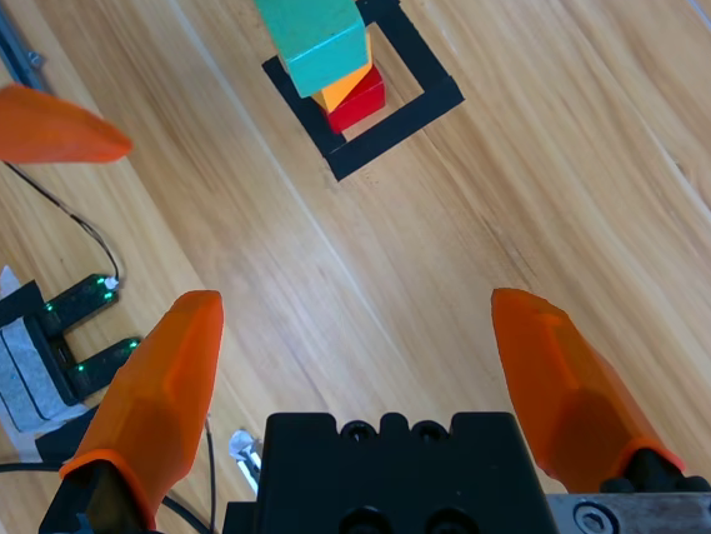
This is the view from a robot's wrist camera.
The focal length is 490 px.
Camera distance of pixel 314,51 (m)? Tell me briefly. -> The depth is 0.224 m.
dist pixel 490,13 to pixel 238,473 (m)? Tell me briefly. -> Looks like 0.361 m.
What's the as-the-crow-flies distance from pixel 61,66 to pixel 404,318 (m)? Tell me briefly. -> I get 0.315 m.
